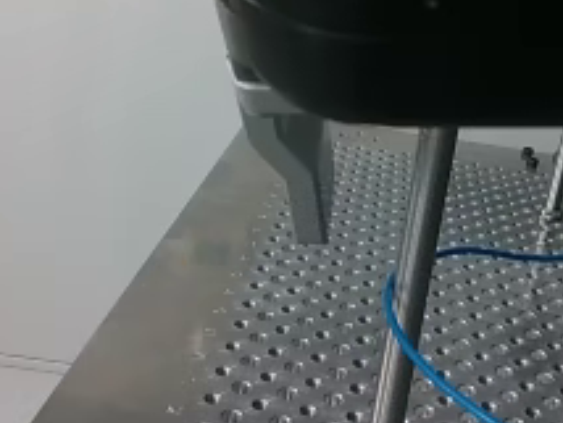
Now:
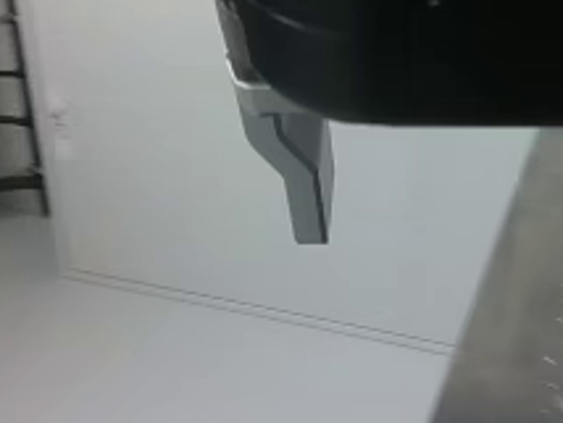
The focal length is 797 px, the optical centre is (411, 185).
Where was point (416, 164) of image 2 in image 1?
[137, 167]
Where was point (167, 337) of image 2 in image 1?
out of view
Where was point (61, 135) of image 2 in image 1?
out of view
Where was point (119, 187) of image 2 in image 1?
out of view
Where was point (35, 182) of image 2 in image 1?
out of view
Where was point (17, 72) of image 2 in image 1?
out of view
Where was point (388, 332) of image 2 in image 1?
hidden
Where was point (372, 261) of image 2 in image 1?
[85, 276]
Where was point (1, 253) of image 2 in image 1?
out of view
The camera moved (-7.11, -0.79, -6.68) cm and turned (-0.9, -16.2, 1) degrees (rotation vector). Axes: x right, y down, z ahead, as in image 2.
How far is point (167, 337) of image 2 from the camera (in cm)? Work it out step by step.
In image 1: out of view, so can't triangulate
Depth ≈ 152.9 cm
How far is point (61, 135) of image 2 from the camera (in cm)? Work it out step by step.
In image 1: out of view, so can't triangulate
Depth ≈ 157.2 cm
